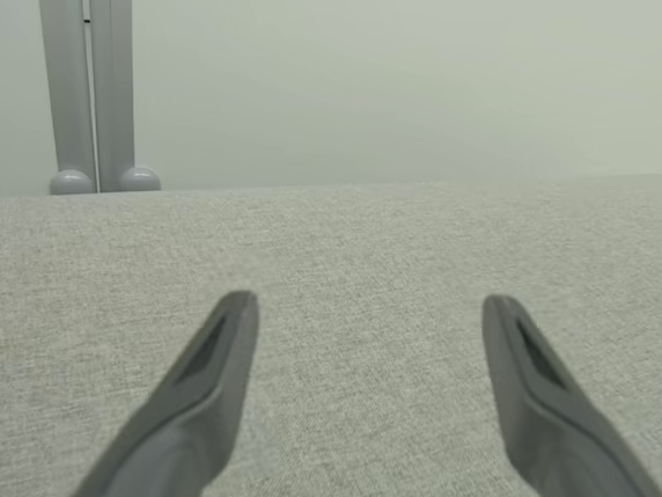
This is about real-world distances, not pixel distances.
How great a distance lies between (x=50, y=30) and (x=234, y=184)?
231 millimetres

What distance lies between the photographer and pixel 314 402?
0.599ft

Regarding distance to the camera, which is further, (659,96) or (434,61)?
(659,96)

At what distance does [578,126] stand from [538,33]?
17.8 cm

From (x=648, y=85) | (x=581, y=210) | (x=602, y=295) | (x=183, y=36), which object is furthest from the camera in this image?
(x=648, y=85)

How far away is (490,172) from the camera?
31.41 inches

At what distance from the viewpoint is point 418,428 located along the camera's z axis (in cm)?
18.0

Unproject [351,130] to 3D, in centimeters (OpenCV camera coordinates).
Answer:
(2.4, -14.0, 67.7)

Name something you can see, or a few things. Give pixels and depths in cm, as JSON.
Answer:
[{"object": "grey upright post", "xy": [113, 53], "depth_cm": 54.0}]

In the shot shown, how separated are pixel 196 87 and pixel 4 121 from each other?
0.18 m

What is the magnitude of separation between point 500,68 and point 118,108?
0.46m

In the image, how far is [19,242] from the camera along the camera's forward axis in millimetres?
242

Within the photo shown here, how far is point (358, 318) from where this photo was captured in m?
0.23

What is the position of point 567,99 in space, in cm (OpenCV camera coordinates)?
(33.0, -20.9, 78.7)

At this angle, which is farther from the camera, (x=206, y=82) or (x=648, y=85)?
(x=648, y=85)

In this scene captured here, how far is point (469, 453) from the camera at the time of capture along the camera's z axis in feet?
0.57

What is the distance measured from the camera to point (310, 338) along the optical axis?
21.0 cm

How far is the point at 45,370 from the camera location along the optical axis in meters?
0.18
